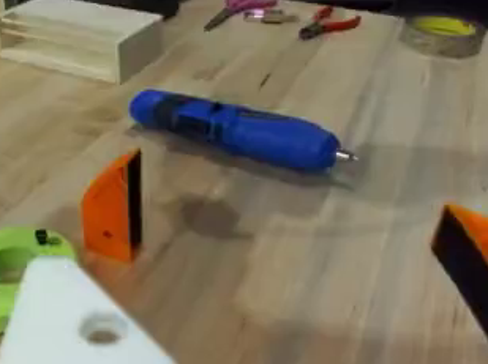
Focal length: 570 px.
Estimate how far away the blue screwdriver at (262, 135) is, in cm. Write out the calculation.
Physical size ≈ 22.2 cm
Edges: (129, 107), (356, 156)
Size in pixels = sqrt((356 - 129)^2 + (156 - 107)^2) = 232 px
Distance = focal length * physical size / size in pixels = 570 * 22.2 / 232 = 54.5 cm
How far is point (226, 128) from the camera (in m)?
0.526
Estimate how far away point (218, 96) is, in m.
0.656
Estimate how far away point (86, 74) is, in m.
0.691
